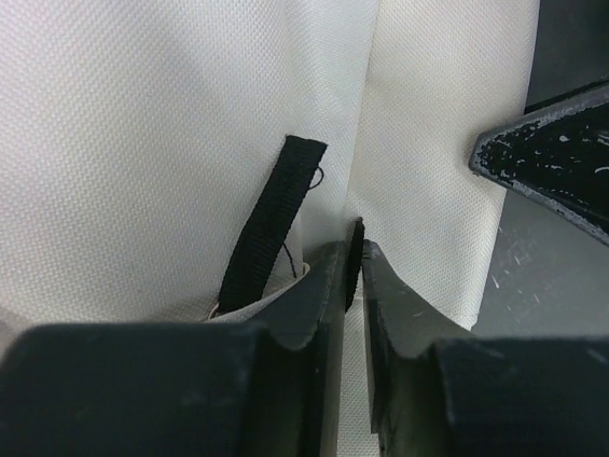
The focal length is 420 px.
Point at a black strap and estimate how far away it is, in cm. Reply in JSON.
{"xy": [264, 233], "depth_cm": 12.2}
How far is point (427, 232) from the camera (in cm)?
14.3
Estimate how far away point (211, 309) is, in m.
0.123
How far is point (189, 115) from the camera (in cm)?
11.1
